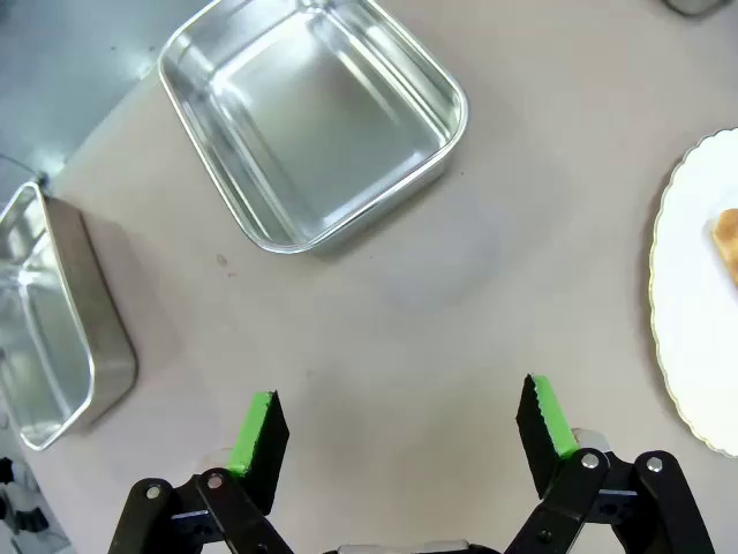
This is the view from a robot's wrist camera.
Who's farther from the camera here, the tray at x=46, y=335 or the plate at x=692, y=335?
The tray

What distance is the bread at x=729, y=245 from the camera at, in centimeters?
Around 18.2cm

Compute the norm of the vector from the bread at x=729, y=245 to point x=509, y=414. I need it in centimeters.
Around 17.2cm

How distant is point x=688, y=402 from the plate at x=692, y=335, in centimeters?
Around 4.0cm

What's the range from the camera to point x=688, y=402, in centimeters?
Around 18.9cm

